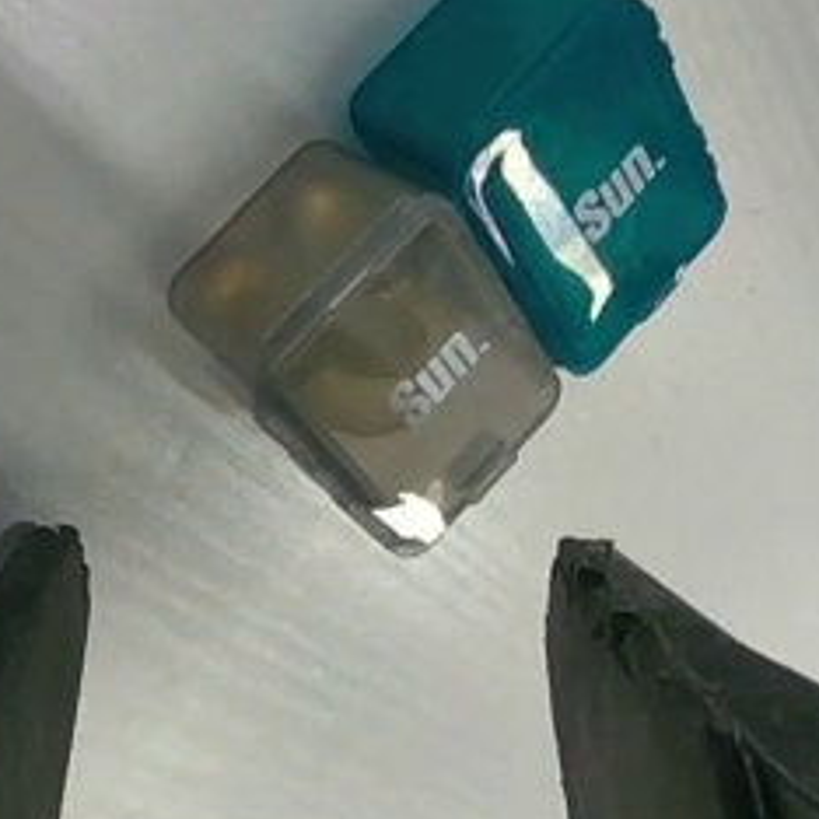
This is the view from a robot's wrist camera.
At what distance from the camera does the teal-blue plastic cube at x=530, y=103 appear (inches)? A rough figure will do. 5
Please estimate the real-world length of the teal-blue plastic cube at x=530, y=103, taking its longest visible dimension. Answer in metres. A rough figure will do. 0.04
